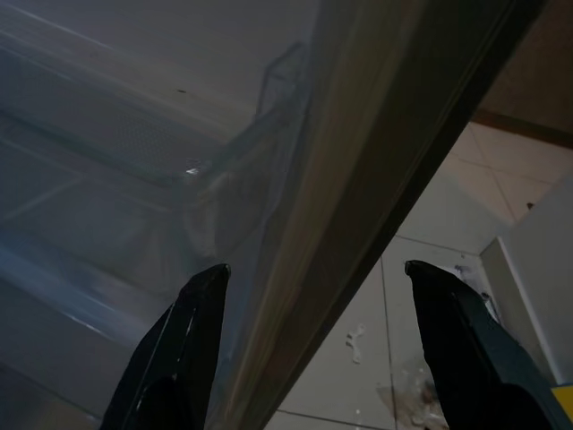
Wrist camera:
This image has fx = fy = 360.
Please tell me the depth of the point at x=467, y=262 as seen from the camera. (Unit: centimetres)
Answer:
About 118.6 centimetres from the camera.
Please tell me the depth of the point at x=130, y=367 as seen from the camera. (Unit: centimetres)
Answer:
About 7.2 centimetres from the camera.
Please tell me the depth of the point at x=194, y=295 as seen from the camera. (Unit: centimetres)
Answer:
About 8.8 centimetres from the camera.
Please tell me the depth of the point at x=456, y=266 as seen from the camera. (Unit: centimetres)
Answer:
About 106.9 centimetres from the camera.
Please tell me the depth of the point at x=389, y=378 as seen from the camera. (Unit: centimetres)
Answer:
About 90.3 centimetres from the camera.
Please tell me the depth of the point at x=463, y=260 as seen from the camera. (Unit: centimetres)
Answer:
About 119.2 centimetres from the camera.
